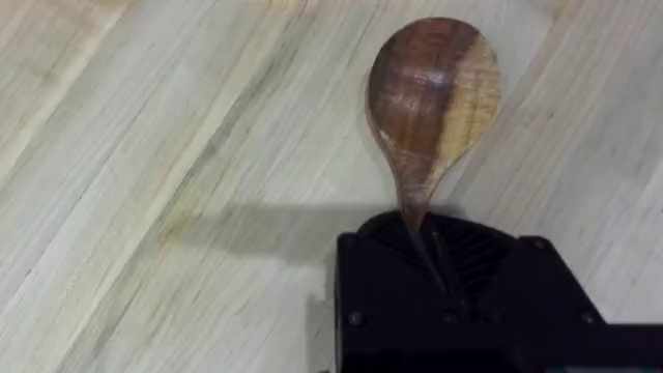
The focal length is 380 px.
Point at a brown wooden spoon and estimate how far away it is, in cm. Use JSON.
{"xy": [433, 82], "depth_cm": 18.8}
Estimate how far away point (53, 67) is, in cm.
23.4
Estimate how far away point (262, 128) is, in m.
0.23
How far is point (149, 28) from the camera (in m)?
0.23
